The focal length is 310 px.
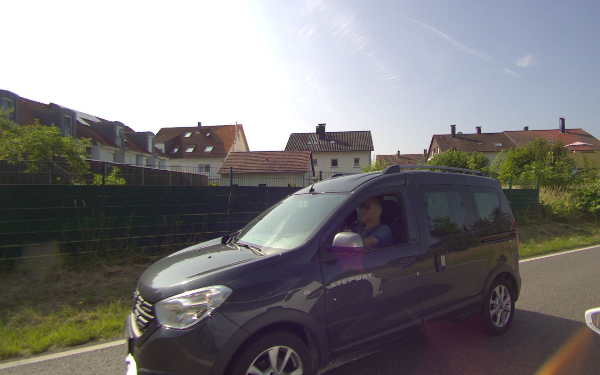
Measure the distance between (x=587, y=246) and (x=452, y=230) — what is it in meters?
9.25

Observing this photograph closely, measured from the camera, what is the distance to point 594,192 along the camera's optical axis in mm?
16013

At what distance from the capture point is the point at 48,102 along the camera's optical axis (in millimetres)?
30923

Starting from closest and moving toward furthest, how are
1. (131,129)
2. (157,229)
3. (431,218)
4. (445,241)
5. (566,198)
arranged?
(445,241), (431,218), (157,229), (566,198), (131,129)

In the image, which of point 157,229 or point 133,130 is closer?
point 157,229

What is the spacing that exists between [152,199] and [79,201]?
1.23 m

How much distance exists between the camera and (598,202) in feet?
51.4

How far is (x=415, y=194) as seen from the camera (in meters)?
3.12

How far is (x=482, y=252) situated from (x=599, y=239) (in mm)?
10979

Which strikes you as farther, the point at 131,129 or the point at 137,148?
the point at 131,129

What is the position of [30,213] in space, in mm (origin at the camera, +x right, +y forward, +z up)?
(-4726, 5341, -391)

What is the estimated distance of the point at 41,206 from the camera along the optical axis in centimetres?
541

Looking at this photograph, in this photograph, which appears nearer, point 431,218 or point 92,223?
point 431,218

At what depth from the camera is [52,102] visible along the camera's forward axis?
30900 millimetres

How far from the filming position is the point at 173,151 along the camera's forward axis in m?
48.1

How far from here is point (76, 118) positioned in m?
30.7

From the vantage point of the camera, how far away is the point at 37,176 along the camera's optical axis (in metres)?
15.4

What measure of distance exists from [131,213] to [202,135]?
4726 centimetres

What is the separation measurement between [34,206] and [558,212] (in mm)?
19536

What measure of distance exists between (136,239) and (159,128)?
53693 mm

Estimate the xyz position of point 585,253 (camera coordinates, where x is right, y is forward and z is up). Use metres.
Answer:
(7.45, 8.09, -1.62)

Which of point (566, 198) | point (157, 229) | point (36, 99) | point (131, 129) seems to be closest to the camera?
point (157, 229)

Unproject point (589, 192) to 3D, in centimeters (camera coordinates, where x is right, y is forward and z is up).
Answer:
(1492, 1597, -15)
